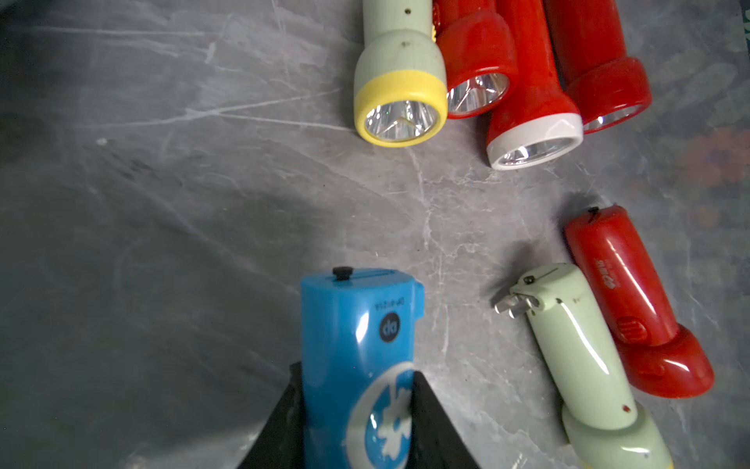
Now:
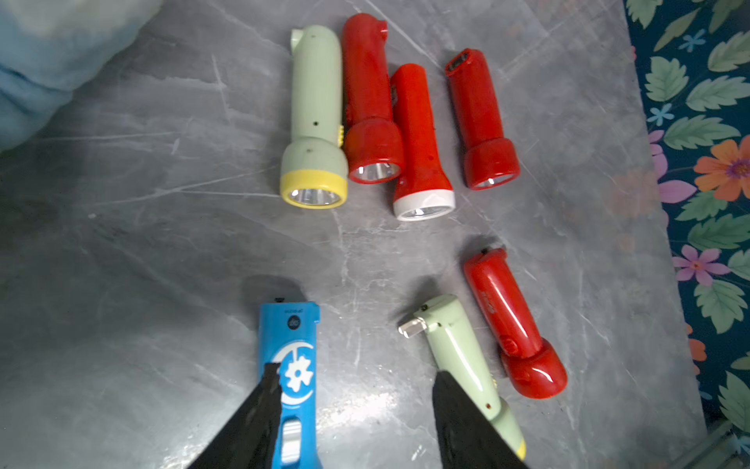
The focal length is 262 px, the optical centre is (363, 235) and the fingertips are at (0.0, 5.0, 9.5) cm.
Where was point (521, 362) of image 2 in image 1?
[647, 351]
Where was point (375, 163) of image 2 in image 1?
[480, 76]
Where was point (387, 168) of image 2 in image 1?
[487, 90]
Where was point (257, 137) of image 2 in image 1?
[315, 48]
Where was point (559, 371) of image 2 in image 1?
[703, 365]
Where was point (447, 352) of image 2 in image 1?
[563, 338]
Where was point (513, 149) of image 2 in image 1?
[643, 72]
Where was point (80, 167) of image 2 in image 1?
[82, 71]
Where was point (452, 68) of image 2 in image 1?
out of view
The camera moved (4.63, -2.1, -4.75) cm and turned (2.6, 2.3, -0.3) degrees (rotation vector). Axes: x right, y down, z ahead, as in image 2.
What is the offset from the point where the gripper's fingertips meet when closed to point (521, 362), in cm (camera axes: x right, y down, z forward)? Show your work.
Match in image 1: (647, 351)
Lens distortion: small
Without the rotation = (647, 351) rotated by (-2.6, -2.3, 0.3) degrees = (630, 362)
Parallax in x = 630 - 521 = 109 px
Pixels from centre = 630 - 363 = 267 px
Depth = (focal length * move right - pixels from centre * move ahead) / parallax = (262 * 4.63 - 267 * (-4.75)) / 109 = (1213.06 - (-1268.25)) / 109 = 2481.31 / 109 = 22.8 cm
Right of the camera ~ 13.9 cm
Down from the camera ~ 10.3 cm
Offset = (right, down, depth) - fingertips = (13.9, 10.3, 22.8) - (0.0, 5.0, 9.5) = (13.9, 5.3, 13.3) cm
Is that point where the fingertips would close? no
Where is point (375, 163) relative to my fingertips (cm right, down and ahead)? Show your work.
Match in image 1: (480, 76)
Lens distortion: small
Without the rotation = (480, 76) rotated by (-2.6, -2.3, 0.3) degrees = (466, 95)
Parallax in x = 466 - 375 = 91 px
Pixels from centre = 466 - 363 = 103 px
Depth = (focal length * move right - pixels from centre * move ahead) / parallax = (262 * 4.63 - 103 * (-4.75)) / 91 = (1213.06 - (-489.25)) / 91 = 1702.31 / 91 = 18.7 cm
Right of the camera ~ 0.9 cm
Down from the camera ~ -4.9 cm
Offset = (right, down, depth) - fingertips = (0.9, -4.9, 18.7) - (0.0, 5.0, 9.5) = (0.9, -9.9, 9.2) cm
Is that point where the fingertips would close? no
